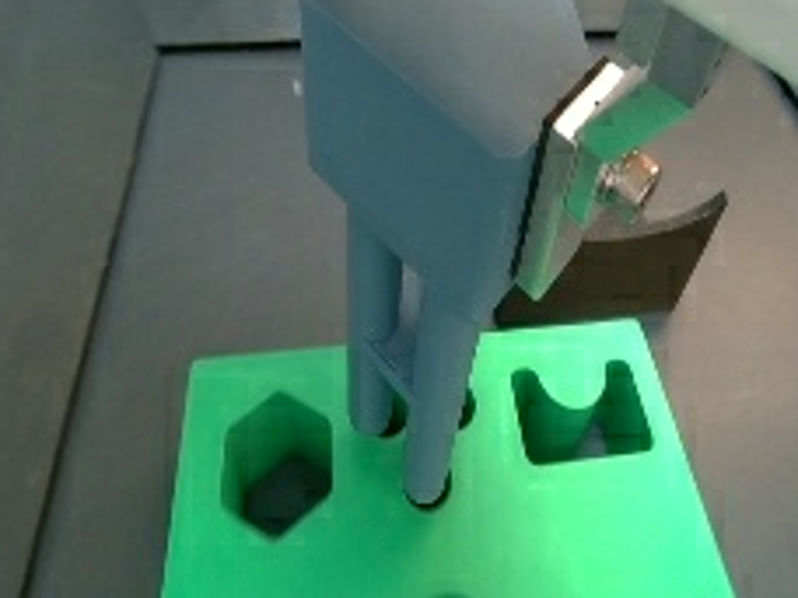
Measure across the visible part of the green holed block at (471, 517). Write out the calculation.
Real size ≈ 22.9 cm
Edges: (173, 517), (705, 517)
Size in the image = 705 − 173 = 532 px
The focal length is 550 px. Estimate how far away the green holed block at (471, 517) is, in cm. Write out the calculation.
Depth = focal length × real size ÷ size in the image = 550 × 22.9 ÷ 532 = 23.7 cm
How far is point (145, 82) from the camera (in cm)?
44.8
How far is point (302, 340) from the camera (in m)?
0.333
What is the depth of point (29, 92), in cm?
32.9
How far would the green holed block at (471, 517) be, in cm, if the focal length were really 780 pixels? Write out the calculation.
Depth = focal length × real size ÷ size in the image = 780 × 22.9 ÷ 532 = 33.6 cm
